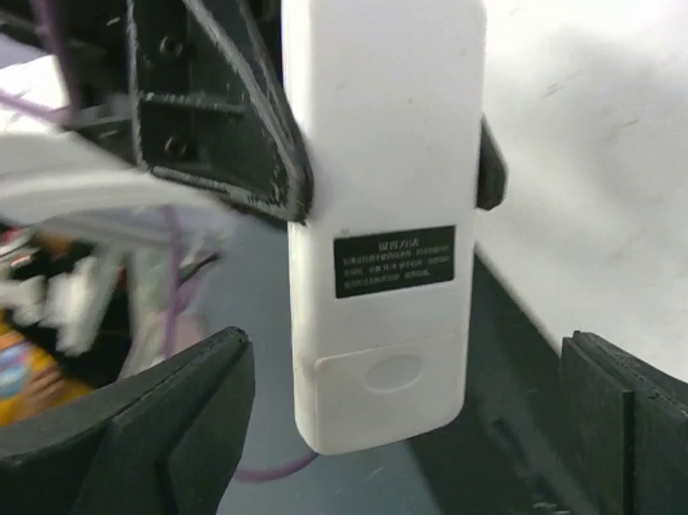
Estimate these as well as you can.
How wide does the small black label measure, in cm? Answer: 1.6
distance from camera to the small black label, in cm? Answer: 15.4
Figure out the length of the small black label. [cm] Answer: 3.4
